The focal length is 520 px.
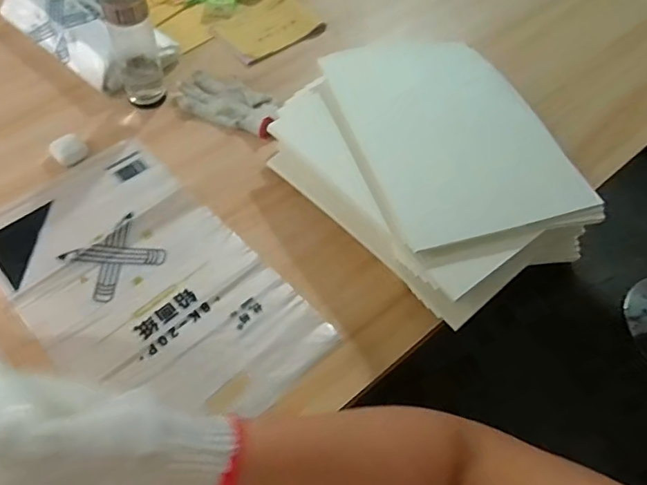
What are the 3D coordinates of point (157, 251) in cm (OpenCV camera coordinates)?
(-23.1, 1.2, 70.5)

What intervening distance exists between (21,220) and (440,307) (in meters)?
0.582

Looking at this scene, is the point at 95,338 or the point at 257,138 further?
the point at 257,138

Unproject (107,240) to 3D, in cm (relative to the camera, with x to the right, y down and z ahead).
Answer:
(-30.1, -0.3, 70.3)

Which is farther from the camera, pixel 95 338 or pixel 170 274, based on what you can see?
pixel 170 274

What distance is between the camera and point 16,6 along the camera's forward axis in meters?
0.893

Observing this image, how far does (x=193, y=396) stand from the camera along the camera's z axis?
607 millimetres

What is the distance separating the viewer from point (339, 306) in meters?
0.672

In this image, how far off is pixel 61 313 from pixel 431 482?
0.506 meters

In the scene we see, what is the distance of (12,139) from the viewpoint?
0.779 metres

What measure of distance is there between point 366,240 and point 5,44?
2.545ft

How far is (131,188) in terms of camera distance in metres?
0.742

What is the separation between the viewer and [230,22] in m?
0.973

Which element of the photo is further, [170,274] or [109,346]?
[170,274]

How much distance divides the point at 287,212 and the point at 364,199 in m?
0.129

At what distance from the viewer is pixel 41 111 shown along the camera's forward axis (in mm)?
815

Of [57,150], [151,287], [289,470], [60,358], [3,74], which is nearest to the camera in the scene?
[289,470]

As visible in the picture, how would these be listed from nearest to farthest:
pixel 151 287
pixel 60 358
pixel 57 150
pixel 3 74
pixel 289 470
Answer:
pixel 289 470, pixel 60 358, pixel 151 287, pixel 57 150, pixel 3 74

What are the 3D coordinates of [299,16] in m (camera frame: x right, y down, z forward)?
(-0.047, -0.440, 1.002)

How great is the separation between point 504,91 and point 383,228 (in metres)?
0.305

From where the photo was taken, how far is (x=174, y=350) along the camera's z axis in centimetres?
63.0

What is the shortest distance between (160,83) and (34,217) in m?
0.301

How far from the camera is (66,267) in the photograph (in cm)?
67.4
